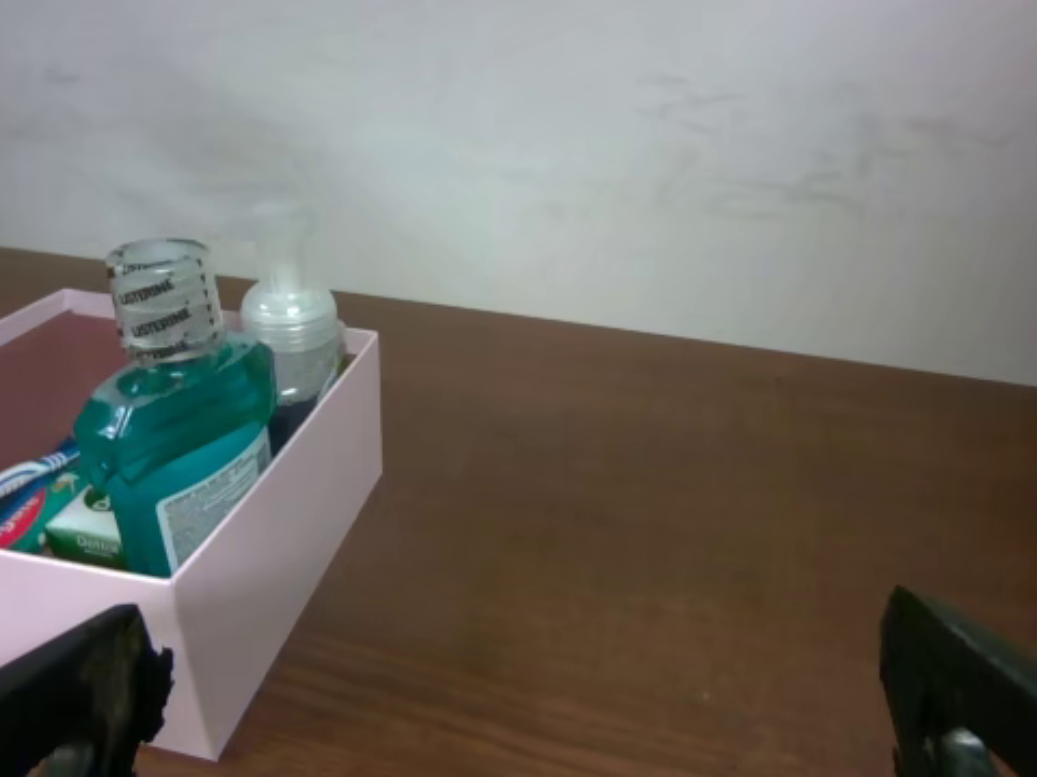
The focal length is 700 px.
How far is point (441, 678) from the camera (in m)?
0.29
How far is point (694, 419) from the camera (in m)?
0.49
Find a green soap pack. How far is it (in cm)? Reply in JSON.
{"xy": [85, 532], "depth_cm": 32.5}
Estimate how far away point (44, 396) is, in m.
0.38
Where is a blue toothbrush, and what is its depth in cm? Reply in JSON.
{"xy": [22, 473], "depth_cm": 36.3}
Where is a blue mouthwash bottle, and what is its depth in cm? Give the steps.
Position in the image: (171, 430)
Opposite edges: (96, 392), (266, 427)
Size in the image = sqrt((266 - 96)^2 + (427 - 392)^2) = 174 px
True size ≈ 6.0 cm
Distance from the camera = focal length * true size / size in the image = 700 * 6.0 / 174 = 24.1 cm
